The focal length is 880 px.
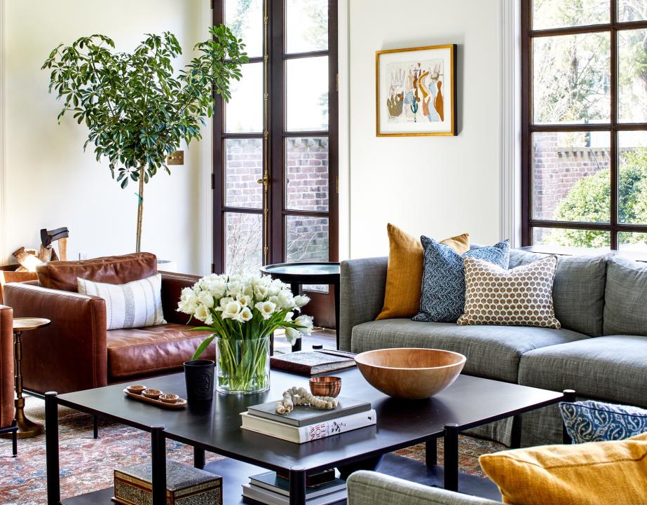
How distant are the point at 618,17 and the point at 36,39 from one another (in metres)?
3.90

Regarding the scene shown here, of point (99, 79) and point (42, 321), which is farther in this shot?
point (99, 79)

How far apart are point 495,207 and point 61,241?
3.05 metres

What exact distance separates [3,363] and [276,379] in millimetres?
1284

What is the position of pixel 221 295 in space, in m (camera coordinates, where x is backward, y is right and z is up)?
(-2.87, -0.33, -0.14)

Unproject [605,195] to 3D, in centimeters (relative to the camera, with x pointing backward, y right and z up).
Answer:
(-519, 166, 33)

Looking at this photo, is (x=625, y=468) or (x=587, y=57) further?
(x=587, y=57)

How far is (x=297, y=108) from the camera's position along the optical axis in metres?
6.76

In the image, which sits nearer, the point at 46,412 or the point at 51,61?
the point at 46,412

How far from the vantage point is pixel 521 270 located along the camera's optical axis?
424 centimetres

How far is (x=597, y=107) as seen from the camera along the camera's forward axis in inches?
205

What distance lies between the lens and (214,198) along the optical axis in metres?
7.38

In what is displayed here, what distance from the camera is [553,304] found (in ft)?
14.0

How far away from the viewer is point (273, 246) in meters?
6.98

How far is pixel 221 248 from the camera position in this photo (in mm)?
7395

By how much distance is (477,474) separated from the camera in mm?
3414

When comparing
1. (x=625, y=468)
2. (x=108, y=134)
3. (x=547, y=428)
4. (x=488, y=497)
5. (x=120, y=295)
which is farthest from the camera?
(x=108, y=134)

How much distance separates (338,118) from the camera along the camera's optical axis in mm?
6454

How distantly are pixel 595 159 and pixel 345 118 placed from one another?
6.13ft

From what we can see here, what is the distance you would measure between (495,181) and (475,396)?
2.93 m

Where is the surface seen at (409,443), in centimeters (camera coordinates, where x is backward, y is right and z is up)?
(-240, 23, -52)

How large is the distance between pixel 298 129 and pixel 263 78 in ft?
1.77

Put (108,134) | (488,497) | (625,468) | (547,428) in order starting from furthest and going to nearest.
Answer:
(108,134) → (547,428) → (488,497) → (625,468)
